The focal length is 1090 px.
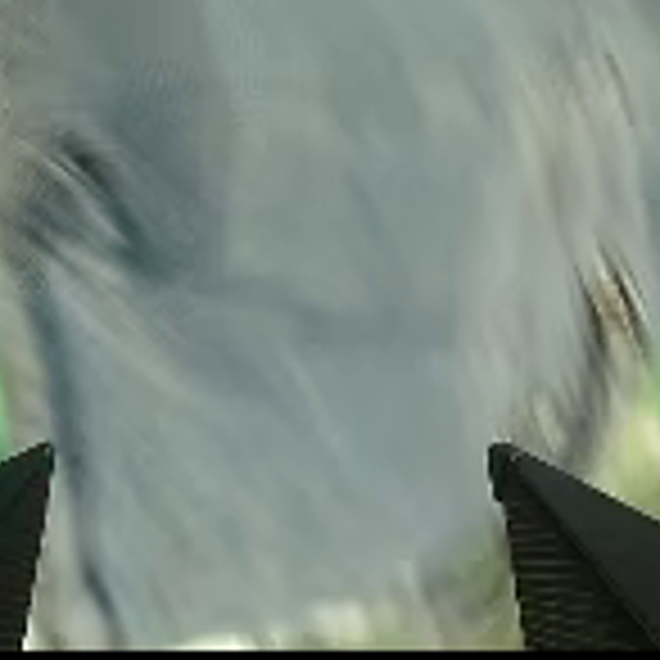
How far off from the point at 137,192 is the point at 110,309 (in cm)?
2.9

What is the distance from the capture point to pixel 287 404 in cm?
28.3

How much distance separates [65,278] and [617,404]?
0.633 feet

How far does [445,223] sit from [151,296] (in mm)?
94

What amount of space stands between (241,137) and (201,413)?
70 mm

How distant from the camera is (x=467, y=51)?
31.2cm

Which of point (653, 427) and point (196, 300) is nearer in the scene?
point (196, 300)

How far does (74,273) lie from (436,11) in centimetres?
13.0

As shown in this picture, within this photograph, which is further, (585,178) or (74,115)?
(585,178)

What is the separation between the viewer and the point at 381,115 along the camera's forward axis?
0.295 m

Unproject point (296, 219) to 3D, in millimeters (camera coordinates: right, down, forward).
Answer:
(-9, -29, 281)

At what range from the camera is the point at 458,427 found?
1.043ft

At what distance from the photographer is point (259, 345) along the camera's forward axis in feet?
0.908

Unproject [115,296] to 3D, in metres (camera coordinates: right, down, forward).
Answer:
(-0.050, -0.008, 0.252)

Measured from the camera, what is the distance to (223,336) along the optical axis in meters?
0.270

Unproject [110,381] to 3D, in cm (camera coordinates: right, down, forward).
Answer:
(-5.1, 1.2, 25.3)

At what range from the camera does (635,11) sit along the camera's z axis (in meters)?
0.351

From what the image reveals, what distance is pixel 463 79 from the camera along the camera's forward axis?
0.311 m

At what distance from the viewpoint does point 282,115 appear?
0.277 meters

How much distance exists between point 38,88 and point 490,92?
138 mm
